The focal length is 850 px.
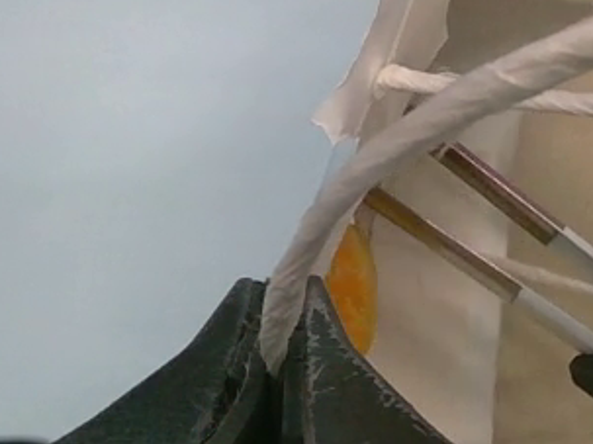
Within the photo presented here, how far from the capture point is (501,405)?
32.9cm

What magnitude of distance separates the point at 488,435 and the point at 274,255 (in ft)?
0.350

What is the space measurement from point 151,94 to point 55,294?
83 mm

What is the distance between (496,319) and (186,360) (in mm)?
249

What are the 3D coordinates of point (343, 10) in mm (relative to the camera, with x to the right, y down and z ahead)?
(20, -88, 344)

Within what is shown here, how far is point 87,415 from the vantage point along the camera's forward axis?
0.306 m

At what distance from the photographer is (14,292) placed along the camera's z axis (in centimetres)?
31.0

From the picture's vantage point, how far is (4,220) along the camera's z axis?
1.029ft

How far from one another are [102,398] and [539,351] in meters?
0.167

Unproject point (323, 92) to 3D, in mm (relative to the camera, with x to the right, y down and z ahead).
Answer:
(11, -52, 336)

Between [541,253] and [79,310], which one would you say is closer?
[79,310]

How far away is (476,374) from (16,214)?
184mm

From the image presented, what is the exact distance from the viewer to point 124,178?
0.322 meters

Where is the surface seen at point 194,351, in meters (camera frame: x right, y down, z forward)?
(-0.013, 0.016, 0.107)

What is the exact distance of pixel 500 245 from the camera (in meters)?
0.336

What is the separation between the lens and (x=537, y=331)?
0.335 m

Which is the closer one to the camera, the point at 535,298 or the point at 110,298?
the point at 110,298

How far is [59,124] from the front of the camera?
32.2 centimetres

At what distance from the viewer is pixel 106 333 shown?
31.2 cm

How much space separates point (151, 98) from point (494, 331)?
0.532 feet
